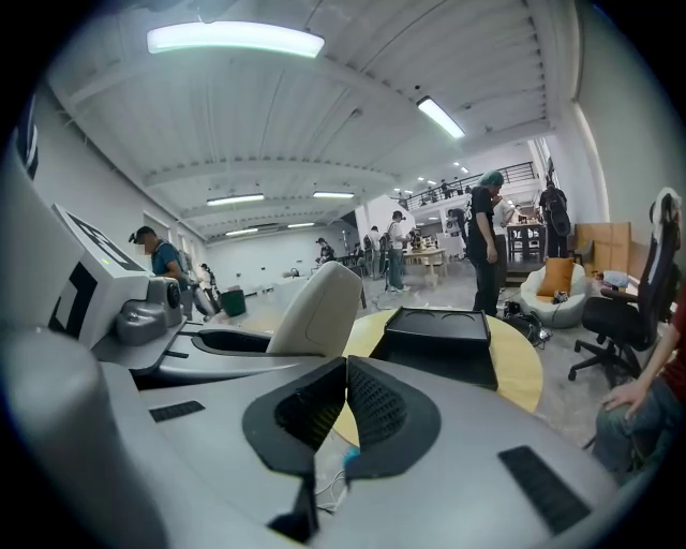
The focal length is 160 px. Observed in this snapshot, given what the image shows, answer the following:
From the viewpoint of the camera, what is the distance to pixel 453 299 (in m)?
2.48

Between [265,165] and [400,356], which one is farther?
[265,165]

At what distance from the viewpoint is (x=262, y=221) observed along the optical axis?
194.21 inches

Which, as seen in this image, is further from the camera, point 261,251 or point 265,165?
point 261,251

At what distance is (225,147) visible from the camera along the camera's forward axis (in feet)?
5.72

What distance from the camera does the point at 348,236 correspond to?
5.70 metres

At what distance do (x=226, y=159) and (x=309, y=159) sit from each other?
5.076 feet

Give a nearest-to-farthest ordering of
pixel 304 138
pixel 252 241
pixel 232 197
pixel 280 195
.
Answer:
pixel 304 138 < pixel 232 197 < pixel 280 195 < pixel 252 241

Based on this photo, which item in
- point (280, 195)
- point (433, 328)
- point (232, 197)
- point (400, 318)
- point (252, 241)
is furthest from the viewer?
point (252, 241)

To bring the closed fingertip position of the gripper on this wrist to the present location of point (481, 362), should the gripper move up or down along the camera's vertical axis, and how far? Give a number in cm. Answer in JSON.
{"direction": "down", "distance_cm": 14.0}

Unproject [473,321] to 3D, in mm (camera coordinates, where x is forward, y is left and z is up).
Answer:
(366, -342, -116)

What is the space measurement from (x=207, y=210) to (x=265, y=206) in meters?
1.62

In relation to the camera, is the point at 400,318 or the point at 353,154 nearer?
the point at 400,318

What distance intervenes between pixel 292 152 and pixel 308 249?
3.34 metres

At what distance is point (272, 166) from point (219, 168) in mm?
970

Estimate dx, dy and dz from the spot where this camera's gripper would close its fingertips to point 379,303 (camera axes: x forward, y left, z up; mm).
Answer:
(2937, -641, -440)

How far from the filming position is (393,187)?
4.36 metres

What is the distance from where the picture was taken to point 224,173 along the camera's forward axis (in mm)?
2119

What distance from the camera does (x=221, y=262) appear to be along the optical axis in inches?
186.90

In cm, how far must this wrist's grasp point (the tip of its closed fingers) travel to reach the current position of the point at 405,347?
36.0

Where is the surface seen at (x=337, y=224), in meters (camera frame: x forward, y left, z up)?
(5.560, 0.349, 1.907)

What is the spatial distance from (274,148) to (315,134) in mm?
737

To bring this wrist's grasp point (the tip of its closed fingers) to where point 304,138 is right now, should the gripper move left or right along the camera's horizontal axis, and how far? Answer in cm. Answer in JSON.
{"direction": "left", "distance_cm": 68.8}

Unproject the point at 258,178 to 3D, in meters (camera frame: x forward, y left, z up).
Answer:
(2.955, 1.928, 2.188)

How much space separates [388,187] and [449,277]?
10.333ft

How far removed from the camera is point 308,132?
2.00 m

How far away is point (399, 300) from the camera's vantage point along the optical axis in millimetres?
3015
